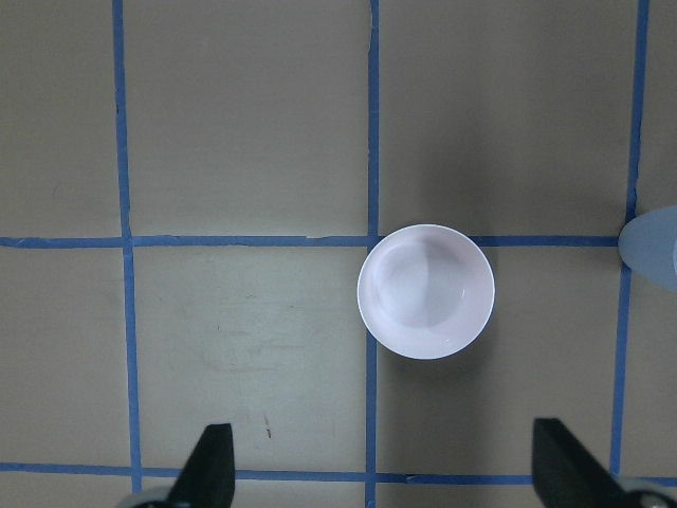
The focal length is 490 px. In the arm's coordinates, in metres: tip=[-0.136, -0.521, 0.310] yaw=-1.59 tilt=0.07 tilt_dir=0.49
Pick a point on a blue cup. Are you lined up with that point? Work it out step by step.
Blue cup: at (647, 240)
Going straight down, the gripper lands at: (368, 301)
Error right in the picture ≈ 0.227 m
Error up in the picture ≈ 0.053 m
Picture right, in the arm's axes = (cos(yaw), sin(yaw)) = (cos(-1.59), sin(-1.59)) = (-0.019, -1.000)
Picture up, in the arm's axes = (-sin(yaw), cos(yaw)) = (1.000, -0.019)
Move = error right × picture right + error up × picture up = 0.227 × (-0.019, -1.000) + 0.053 × (1.000, -0.019) = (0.049, -0.228) m
Goal = tip + move = (-0.136, -0.521) + (0.049, -0.228) = (-0.087, -0.749) m
Distance to move = √(0.049² + (-0.228)²) = 0.233 m
Lined up (within 0.02 m)? 0.233 ≥ 0.02, so no
